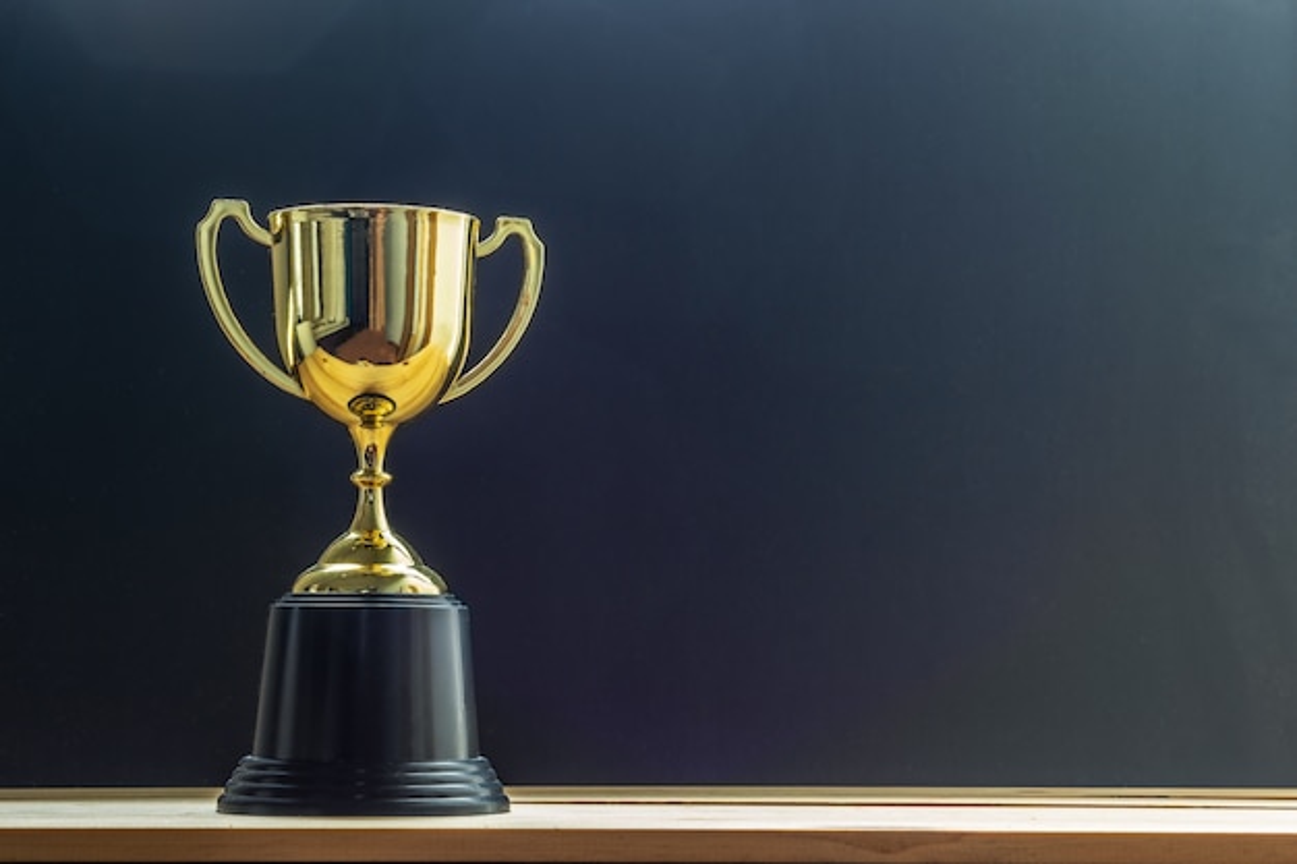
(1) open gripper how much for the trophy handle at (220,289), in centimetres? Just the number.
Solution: 3
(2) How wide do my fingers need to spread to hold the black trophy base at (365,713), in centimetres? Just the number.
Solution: 11
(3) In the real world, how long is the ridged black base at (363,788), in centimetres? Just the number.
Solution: 11
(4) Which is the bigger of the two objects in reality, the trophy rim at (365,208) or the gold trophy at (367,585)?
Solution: gold trophy
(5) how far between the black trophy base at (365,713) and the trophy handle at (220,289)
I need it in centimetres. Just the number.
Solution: 20
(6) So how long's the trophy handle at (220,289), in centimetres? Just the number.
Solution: 9
